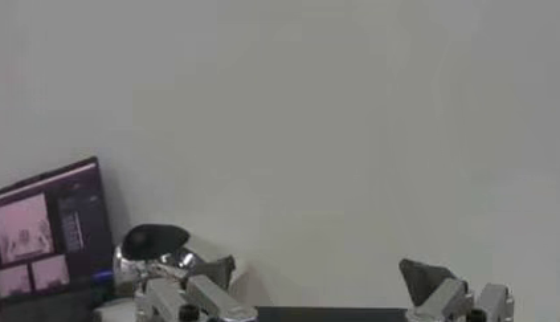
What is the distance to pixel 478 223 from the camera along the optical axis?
0.636 metres

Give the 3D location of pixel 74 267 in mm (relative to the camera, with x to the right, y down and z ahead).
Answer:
(-414, 214, 901)

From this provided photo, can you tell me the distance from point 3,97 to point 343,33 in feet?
2.503

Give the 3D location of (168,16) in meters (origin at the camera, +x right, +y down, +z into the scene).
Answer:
(-0.200, -0.261, 0.799)

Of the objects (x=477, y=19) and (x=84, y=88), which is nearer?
(x=477, y=19)

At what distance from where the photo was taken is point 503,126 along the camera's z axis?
0.609 m

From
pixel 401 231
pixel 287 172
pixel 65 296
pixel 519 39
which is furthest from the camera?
pixel 65 296

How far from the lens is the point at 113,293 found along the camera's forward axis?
81.4 cm

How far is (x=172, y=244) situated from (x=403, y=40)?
1.631 feet

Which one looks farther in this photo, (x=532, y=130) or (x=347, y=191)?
(x=347, y=191)

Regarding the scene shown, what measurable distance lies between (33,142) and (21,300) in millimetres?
343

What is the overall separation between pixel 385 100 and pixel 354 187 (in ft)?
0.486

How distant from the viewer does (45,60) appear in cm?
91.9

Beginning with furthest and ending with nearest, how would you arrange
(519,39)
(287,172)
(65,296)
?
1. (65,296)
2. (287,172)
3. (519,39)

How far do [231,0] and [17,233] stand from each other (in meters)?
0.683

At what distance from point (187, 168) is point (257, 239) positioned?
0.606ft

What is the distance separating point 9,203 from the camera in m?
0.973

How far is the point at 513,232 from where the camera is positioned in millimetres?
619

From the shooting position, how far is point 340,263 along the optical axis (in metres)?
0.724

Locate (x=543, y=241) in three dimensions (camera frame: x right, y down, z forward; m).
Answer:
(0.381, 0.116, 0.605)

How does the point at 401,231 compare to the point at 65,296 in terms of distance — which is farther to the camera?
the point at 65,296

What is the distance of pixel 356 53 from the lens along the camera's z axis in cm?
67.8

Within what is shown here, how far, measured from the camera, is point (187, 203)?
824 mm
